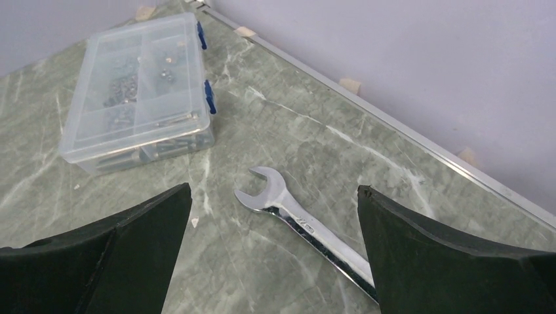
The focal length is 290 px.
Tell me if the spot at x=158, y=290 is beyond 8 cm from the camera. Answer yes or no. Yes
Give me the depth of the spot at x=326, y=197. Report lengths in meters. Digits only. 0.245
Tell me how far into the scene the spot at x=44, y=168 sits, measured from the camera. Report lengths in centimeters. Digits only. 29.6
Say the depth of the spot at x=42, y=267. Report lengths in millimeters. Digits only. 59
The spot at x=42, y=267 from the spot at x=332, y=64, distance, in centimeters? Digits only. 34.7
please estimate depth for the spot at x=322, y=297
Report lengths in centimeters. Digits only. 20.1
